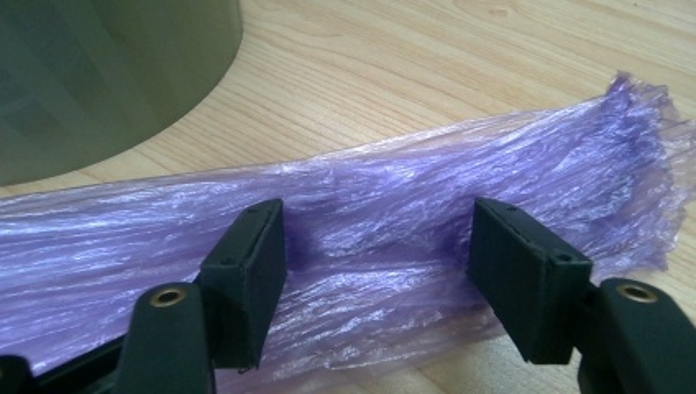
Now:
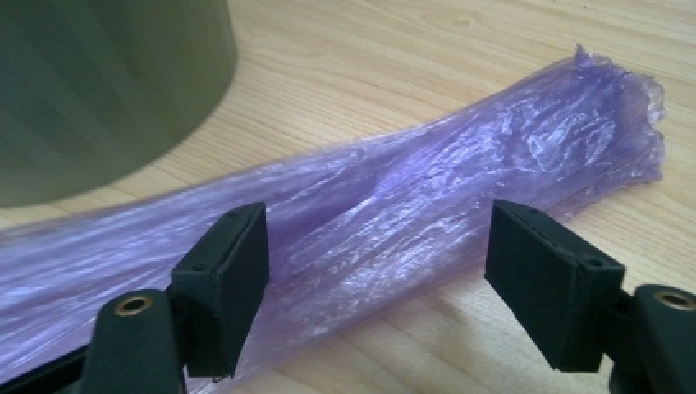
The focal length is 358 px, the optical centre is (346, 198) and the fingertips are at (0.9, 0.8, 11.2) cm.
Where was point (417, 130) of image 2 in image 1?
[445, 131]
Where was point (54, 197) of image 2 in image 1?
[12, 182]
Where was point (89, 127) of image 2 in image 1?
[55, 99]
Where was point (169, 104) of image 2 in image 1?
[159, 78]
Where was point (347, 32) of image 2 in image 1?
[369, 12]
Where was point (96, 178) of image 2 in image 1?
[64, 162]
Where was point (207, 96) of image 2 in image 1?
[206, 73]
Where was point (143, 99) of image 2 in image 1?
[126, 69]
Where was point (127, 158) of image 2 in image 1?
[103, 139]
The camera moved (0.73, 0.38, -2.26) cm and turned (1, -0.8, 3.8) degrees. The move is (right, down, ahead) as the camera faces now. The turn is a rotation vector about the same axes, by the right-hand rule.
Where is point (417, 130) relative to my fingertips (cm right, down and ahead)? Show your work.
Same point in image 1: (445, 131)
Lens distortion: small
Corrected for the turn = (445, 131) rotated by (-1, 0.8, -3.8) degrees = (446, 131)
Disparity in x = 446 - 417 = 29 px
Pixels from centre = 446 - 346 = 100 px
Depth = (focal length × move right - pixels from centre × move ahead) / disparity = (358 × 0.73 - 100 × (-2.26)) / 29 = (261.34 - (-226)) / 29 = 487.34 / 29 = 16.8 cm
Right of the camera = (x - centre x) × depth / focal length = (417 - 346) × 16.8 / 358 = 3.3 cm
Down from the camera = (y - centre y) × depth / focal length = (130 - 198) × 16.8 / 358 = -3.2 cm
Offset = (right, down, depth) - fingertips = (3.3, -3.2, 16.8) - (0.9, 0.8, 11.2) = (2.4, -4.0, 5.6) cm
Between the fingers? no
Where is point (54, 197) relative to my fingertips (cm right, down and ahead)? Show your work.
Same point in image 1: (12, 182)
Lens distortion: small
Corrected for the turn = (12, 182) rotated by (-1, 0.8, -3.8) degrees = (21, 210)
Disparity in x = 21 - 54 = -33 px
Pixels from centre = 21 - 346 = -325 px
Depth = (focal length × move right - pixels from centre × move ahead) / disparity = (358 × 0.73 - (-325) × (-2.26)) / (-33) = (261.34 - 734.5) / (-33) = -473.16 / (-33) = 14.3 cm
Right of the camera = (x - centre x) × depth / focal length = (54 - 346) × 14.3 / 358 = -11.7 cm
Down from the camera = (y - centre y) × depth / focal length = (197 - 198) × 14.3 / 358 = 0.0 cm
Offset = (right, down, depth) - fingertips = (-11.7, 0.0, 14.3) - (0.9, 0.8, 11.2) = (-12.6, -0.8, 3.1) cm
Between the fingers? no
